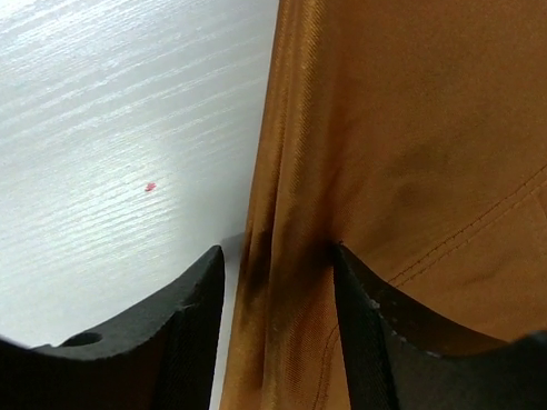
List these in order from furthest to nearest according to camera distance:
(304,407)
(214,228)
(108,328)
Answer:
1. (304,407)
2. (214,228)
3. (108,328)

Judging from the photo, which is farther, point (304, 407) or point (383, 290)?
point (304, 407)

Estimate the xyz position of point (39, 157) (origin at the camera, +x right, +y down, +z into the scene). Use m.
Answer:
(-0.072, -0.015, 0.135)

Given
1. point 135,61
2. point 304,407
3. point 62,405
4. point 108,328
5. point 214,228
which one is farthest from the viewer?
point 304,407

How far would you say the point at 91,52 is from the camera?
0.411ft

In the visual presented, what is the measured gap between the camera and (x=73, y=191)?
0.140m

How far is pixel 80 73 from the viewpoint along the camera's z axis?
0.417 feet

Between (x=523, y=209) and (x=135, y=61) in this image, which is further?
(x=523, y=209)

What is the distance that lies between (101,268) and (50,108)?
55mm

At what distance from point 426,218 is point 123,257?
0.342 ft

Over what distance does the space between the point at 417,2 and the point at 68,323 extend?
0.157m

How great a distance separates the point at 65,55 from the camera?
12.5cm

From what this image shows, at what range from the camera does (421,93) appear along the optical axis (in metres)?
0.133

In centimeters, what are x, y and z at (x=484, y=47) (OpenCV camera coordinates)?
(6.4, -4.8, 12.9)

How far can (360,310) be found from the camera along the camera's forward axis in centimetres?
9.3

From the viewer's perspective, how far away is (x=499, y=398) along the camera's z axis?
0.040 meters

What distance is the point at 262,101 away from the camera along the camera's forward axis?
0.133m

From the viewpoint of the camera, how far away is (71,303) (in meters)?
0.154

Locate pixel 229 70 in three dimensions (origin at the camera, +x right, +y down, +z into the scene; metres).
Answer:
(-0.013, -0.040, 0.130)

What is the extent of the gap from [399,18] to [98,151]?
99 millimetres

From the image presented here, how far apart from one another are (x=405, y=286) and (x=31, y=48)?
0.141 meters

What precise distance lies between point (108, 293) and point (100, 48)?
3.23 inches

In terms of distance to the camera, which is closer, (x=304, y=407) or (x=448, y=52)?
(x=448, y=52)
